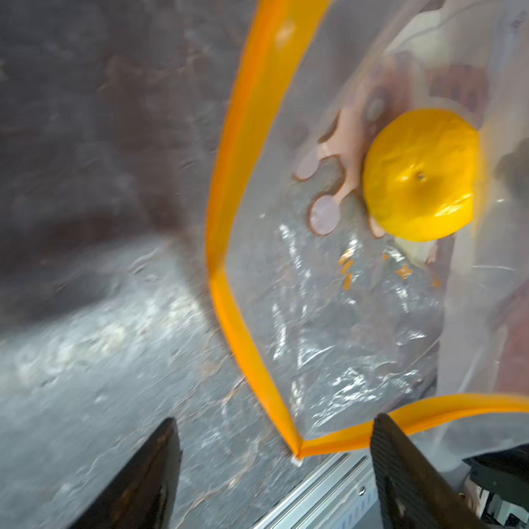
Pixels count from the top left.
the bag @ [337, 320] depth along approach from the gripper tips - 12.7 cm
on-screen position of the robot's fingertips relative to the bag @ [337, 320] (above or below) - below
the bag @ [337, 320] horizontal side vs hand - right
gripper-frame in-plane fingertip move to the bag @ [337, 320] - right by 4.8 cm and down by 5.5 cm
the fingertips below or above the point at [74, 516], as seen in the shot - above
